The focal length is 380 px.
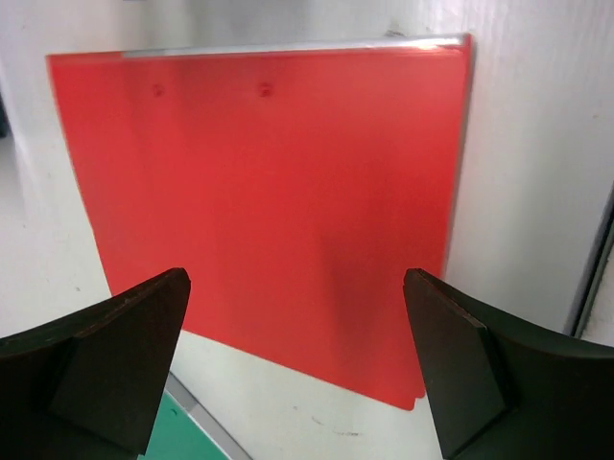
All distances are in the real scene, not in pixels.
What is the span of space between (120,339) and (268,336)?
21.8cm

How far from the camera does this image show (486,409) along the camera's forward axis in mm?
81

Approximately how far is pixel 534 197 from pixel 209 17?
220 millimetres

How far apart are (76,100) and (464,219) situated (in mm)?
315

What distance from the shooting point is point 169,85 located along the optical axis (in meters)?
0.259

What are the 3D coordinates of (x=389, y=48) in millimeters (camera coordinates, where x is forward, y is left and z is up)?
(195, -42, 98)

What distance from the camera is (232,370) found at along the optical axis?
34.6 cm

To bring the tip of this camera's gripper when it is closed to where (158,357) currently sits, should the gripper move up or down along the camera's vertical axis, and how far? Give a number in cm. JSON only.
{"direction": "down", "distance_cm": 2.4}

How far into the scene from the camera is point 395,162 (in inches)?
8.26

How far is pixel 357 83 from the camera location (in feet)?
0.672

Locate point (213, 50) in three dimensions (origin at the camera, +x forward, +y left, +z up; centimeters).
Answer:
(24.3, 6.3, 12.1)

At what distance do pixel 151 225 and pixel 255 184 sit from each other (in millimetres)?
121

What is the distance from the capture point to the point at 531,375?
6.4cm

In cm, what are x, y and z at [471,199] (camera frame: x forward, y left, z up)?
(20.4, -8.9, 1.9)

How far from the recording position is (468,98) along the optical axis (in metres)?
0.188

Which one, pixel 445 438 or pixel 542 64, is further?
pixel 542 64

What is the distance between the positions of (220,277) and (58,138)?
208 mm

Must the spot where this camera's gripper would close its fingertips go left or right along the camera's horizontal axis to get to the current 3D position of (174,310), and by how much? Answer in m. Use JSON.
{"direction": "left", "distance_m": 0.043}

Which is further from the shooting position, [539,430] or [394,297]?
[394,297]

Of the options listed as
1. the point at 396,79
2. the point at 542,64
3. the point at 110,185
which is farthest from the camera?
the point at 110,185

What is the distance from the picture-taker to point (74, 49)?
298mm

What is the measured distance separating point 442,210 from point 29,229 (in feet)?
1.475

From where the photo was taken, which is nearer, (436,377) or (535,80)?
(436,377)

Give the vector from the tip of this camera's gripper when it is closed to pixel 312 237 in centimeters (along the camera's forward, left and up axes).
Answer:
(10.2, -0.8, 1.5)

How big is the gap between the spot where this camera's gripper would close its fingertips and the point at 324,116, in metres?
0.111

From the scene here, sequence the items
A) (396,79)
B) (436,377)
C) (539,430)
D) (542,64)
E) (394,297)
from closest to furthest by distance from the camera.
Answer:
(539,430) → (436,377) → (542,64) → (396,79) → (394,297)

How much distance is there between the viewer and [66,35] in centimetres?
29.6
